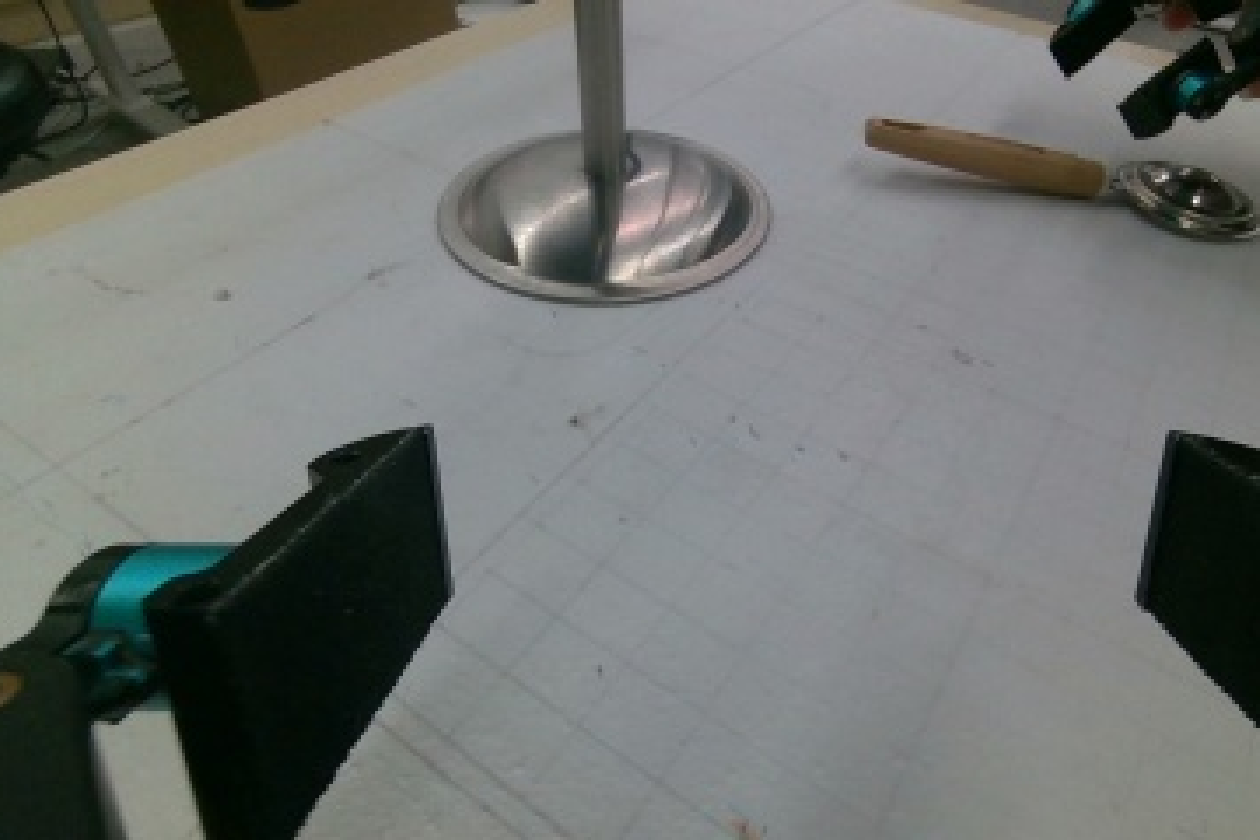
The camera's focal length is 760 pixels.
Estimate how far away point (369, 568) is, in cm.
7.7
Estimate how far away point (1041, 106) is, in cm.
46.5
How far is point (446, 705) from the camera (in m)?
0.185
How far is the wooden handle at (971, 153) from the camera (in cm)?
37.4
